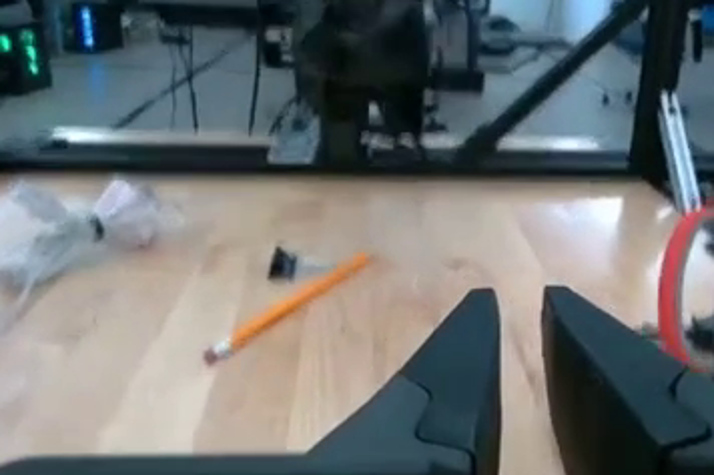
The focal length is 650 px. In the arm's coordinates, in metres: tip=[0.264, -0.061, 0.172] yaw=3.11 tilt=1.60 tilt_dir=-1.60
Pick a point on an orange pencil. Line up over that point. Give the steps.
Orange pencil: pixel (245, 331)
Spot straight below the gripper: below the image
Error right in the image ≈ -0.139 m
Error up in the image ≈ 0.281 m
Image right, in the arm's axes = (cos(yaw), sin(yaw)) = (cos(3.11), sin(3.11)) = (-1.000, 0.032)
Image up, in the arm's axes = (-sin(yaw), cos(yaw)) = (-0.032, -1.000)
Move = error right · image right + error up · image up = -0.139 · (-1.000, 0.032) + 0.281 · (-0.032, -1.000) = (0.130, -0.285) m
New position = tip + move = (0.264, -0.061) + (0.130, -0.285) = (0.394, -0.346) m
Distance to move = √(0.130² + (-0.285)²) = 0.313 m
Lined up already (within 0.02 m)? 0.313 ≥ 0.02, so no
